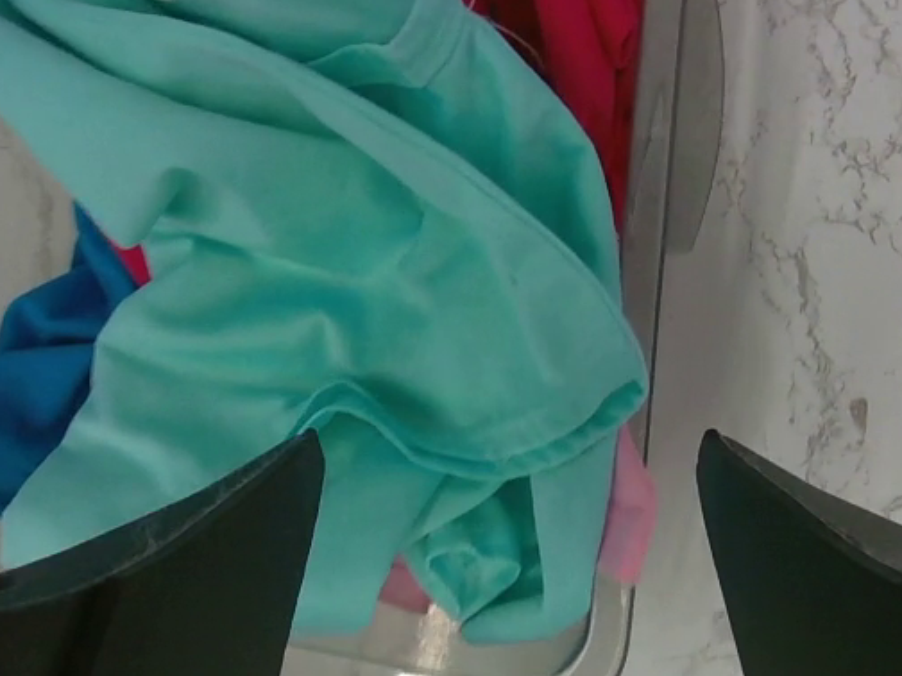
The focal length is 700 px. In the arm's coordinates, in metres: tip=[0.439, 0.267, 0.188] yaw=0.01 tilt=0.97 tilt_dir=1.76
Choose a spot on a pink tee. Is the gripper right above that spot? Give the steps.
Pink tee: at (630, 530)
Spot straight below the gripper: (568, 440)
Gap right in the image ≈ 0.020 m
Gap up in the image ≈ -0.027 m
Image right, in the arm's axes = (cos(yaw), sin(yaw)) = (cos(0.01), sin(0.01)) = (1.000, 0.010)
Image up, in the arm's axes = (-sin(yaw), cos(yaw)) = (-0.010, 1.000)
Move = gap right × image right + gap up × image up = 0.020 × (1.000, 0.010) + (-0.027) × (-0.010, 1.000) = (0.020, -0.027) m
Goal = tip + move = (0.439, 0.267) + (0.020, -0.027) = (0.459, 0.240) m
Length of the move = √(0.020² + (-0.027)²) = 0.034 m
Lined up (within 0.02 m)? 0.034 ≥ 0.02, so no
